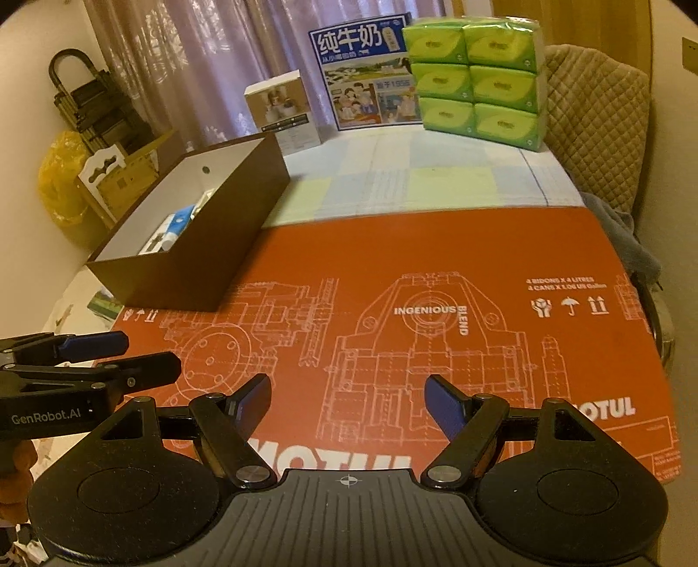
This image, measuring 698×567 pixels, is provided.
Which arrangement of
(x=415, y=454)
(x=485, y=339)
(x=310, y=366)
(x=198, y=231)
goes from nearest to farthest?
(x=415, y=454) < (x=485, y=339) < (x=310, y=366) < (x=198, y=231)

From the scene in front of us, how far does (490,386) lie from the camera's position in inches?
11.09

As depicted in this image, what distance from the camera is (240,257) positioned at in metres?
0.496

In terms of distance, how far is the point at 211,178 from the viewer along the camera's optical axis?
26.28 inches

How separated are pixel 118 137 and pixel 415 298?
6.844ft

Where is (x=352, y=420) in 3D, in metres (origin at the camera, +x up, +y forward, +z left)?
(-0.111, 0.290, -0.002)

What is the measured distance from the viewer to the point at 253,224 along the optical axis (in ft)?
1.728

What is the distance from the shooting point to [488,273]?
14.60 inches

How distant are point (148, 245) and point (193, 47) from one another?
1.504 m

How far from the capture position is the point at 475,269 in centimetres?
37.9

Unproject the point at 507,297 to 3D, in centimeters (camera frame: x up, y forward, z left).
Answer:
(0.4, 34.1, -17.9)

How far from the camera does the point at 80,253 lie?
1.362m

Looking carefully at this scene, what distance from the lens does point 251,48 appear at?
1254 millimetres

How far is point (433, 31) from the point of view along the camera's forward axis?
17.50 inches

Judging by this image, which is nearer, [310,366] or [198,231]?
[310,366]

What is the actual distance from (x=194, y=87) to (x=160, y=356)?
1.932m

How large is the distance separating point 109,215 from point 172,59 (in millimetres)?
964

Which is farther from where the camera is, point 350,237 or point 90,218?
point 90,218

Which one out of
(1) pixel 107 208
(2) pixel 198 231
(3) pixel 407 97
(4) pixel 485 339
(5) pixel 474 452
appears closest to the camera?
(5) pixel 474 452

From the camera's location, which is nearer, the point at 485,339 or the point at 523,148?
the point at 485,339

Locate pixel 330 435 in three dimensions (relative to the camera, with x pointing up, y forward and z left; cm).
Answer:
(-12.4, 28.3, 1.8)

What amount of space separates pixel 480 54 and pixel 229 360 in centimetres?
65.1

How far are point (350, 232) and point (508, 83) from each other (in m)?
0.411
